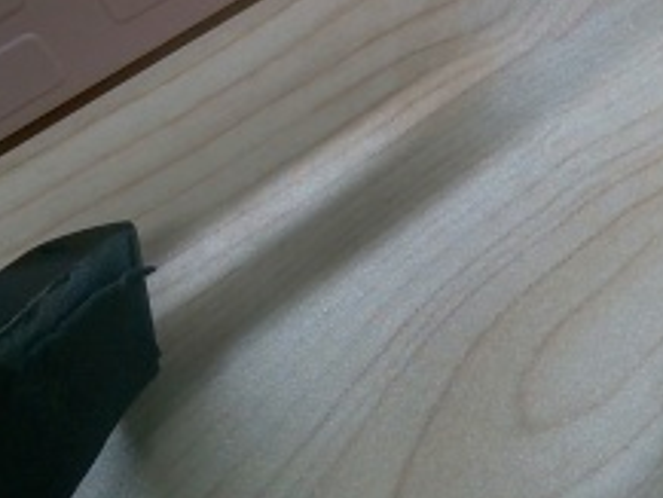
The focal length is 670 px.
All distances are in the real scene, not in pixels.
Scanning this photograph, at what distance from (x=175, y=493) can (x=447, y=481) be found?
0.122 feet

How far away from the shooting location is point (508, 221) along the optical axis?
0.10 metres

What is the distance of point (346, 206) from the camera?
0.353 feet

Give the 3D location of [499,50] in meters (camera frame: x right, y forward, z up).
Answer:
(0.030, 0.116, 0.036)

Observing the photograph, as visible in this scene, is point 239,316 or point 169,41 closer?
point 239,316

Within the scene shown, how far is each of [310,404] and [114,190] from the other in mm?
48

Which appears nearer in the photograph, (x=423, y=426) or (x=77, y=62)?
(x=423, y=426)

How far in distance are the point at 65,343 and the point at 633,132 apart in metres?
0.09

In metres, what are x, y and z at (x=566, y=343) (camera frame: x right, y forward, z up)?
(0.035, 0.094, -0.014)

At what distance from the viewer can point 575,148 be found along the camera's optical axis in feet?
0.35

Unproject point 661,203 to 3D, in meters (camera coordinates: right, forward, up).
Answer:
(0.053, 0.101, 0.007)

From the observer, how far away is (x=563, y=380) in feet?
0.30

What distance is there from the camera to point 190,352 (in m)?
0.10

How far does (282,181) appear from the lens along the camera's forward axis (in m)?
0.11

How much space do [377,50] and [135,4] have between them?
0.131ft

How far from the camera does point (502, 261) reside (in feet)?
0.33

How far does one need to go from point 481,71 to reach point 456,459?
0.07 meters

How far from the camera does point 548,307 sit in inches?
3.80

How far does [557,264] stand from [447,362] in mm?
23

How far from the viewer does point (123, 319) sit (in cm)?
8.3
